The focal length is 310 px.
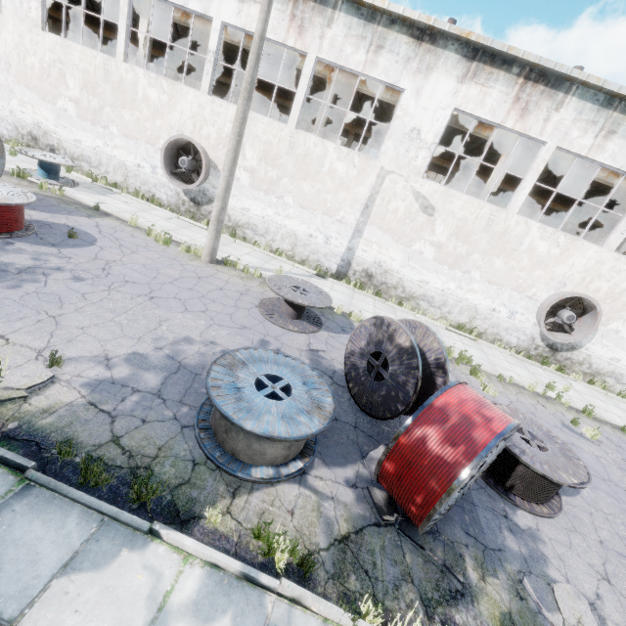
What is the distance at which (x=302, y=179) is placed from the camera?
547 inches

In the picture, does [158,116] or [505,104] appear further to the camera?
[158,116]

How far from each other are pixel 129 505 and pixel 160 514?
1.20 ft

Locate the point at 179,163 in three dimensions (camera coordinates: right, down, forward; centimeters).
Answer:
(-600, -671, 1407)

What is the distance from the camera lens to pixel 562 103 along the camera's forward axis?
1132cm

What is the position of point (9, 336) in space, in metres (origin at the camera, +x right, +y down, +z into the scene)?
(-4.98, 0.39, 5.13)

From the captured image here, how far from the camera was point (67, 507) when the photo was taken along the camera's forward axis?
3.38m

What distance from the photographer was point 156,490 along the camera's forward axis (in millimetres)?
3693

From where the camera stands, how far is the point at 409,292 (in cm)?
1465

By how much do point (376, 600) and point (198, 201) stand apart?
1575 cm

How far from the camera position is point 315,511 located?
4320 mm

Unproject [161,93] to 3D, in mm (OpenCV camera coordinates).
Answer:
(-6673, -9696, 13820)

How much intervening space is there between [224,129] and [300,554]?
15368 mm

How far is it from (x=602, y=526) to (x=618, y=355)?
11.2 metres

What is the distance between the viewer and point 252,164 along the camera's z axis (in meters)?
14.1

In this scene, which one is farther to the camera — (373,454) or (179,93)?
(179,93)

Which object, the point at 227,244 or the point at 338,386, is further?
the point at 227,244

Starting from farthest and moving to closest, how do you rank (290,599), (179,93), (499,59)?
1. (179,93)
2. (499,59)
3. (290,599)

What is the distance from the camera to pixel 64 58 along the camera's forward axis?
1412cm

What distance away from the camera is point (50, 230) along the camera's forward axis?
9.08m

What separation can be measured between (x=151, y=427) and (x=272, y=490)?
1977mm

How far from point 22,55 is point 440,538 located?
23.6 metres

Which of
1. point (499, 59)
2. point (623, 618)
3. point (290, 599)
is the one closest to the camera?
point (290, 599)
